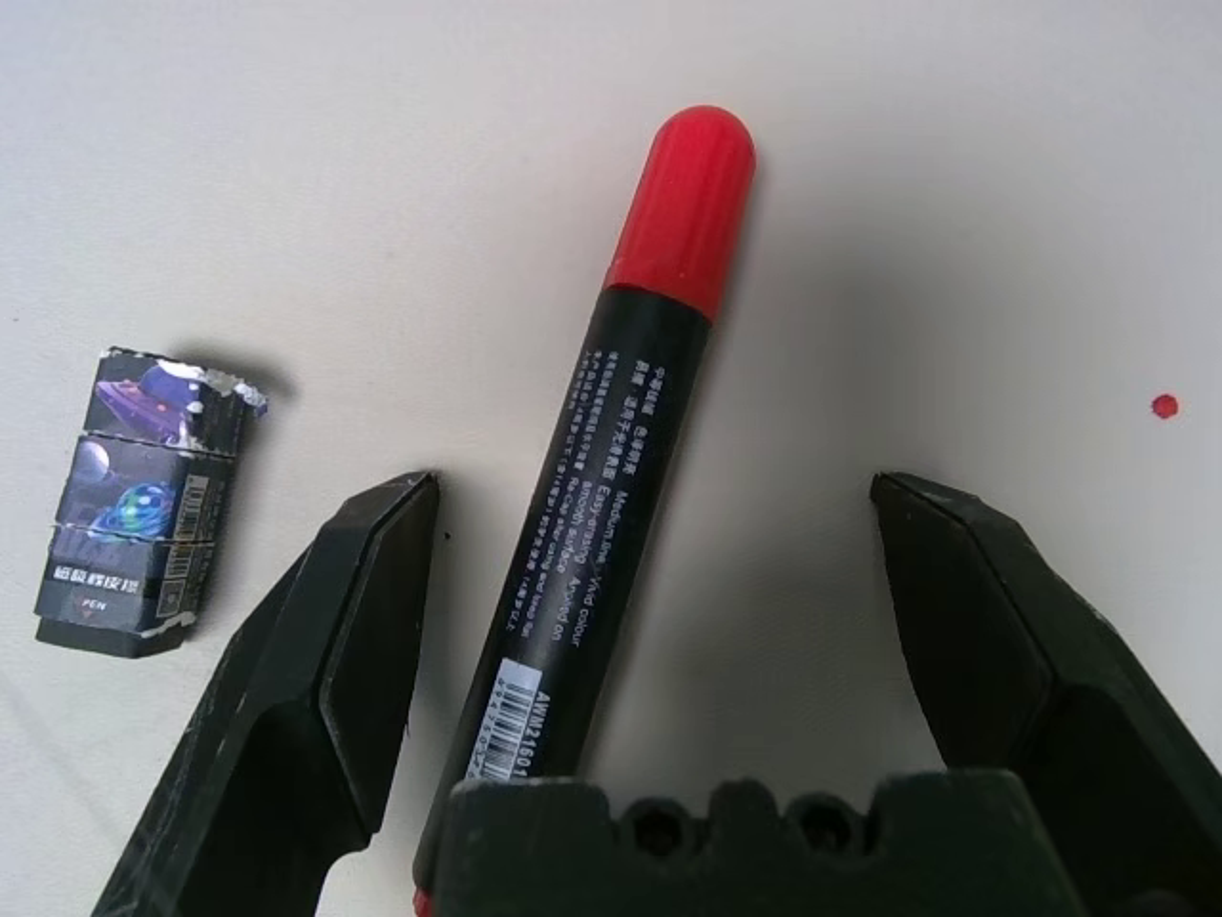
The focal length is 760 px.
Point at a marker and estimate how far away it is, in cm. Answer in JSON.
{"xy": [623, 423], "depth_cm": 10.7}
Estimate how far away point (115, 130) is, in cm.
12.4
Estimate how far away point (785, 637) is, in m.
0.122
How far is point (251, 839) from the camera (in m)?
0.069
